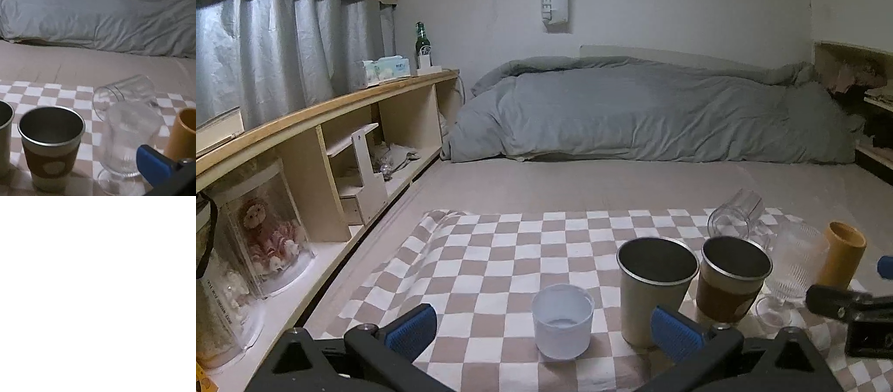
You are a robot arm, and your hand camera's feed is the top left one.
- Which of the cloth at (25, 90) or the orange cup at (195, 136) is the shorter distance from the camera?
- the orange cup
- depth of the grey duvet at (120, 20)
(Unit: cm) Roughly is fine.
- 113 centimetres
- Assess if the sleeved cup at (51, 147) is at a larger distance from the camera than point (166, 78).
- no
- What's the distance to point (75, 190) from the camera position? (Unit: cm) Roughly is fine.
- 33 centimetres
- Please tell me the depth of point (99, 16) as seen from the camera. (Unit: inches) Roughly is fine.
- 44 inches
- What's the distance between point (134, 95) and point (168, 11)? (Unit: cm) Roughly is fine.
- 93 centimetres
